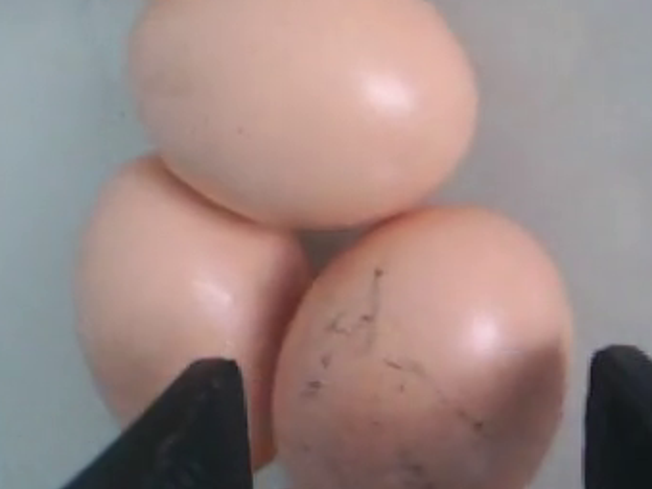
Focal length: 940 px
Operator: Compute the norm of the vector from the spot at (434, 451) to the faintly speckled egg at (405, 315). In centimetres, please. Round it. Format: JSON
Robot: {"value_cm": 2}
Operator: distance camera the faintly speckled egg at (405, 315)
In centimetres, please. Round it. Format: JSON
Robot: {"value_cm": 13}
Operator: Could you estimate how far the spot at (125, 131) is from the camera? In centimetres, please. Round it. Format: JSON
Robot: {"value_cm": 21}
